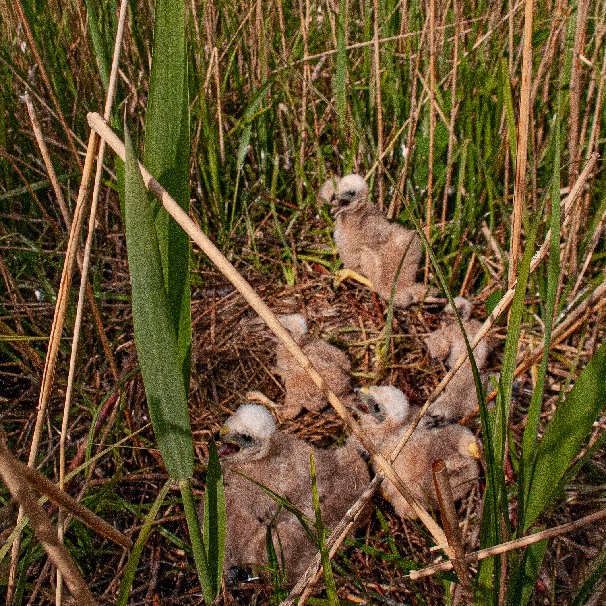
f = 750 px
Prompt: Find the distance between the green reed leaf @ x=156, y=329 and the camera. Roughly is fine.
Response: Roughly 50 centimeters.

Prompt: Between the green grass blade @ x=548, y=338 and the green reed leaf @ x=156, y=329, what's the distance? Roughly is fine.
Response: Close to 28 centimeters.

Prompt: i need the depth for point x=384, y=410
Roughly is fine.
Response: Around 91 centimeters.

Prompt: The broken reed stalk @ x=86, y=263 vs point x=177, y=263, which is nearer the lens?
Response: Should be point x=177, y=263.

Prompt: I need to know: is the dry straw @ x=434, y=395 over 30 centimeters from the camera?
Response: yes

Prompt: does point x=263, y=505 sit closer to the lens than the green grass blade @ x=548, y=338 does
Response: no

